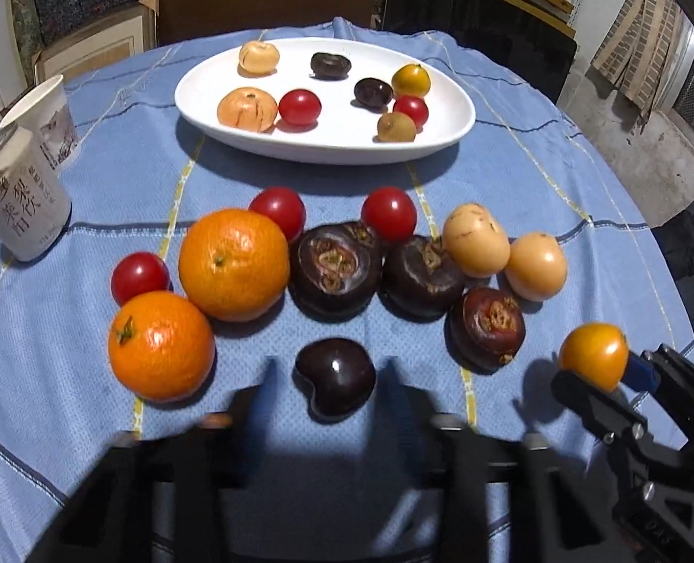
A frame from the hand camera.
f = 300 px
What's the z-distance of the point at (278, 112) from the camera? -> approximately 18.6 centimeters
Tell which is farther away: the point at (419, 457) or the point at (93, 211). -> the point at (93, 211)
Compute the depth of the point at (314, 98) in camera coordinates. -> approximately 18.6 centimeters
Depth estimate for the point at (136, 469), please. -> approximately 5.1 centimeters
What depth would a depth sensor at the camera report for the point at (266, 128)? -> approximately 18.1 centimeters
Find the depth of the point at (356, 146). -> approximately 14.9 centimeters
From the point at (136, 469), how far is the point at (93, 211)? -> approximately 18.7 centimeters
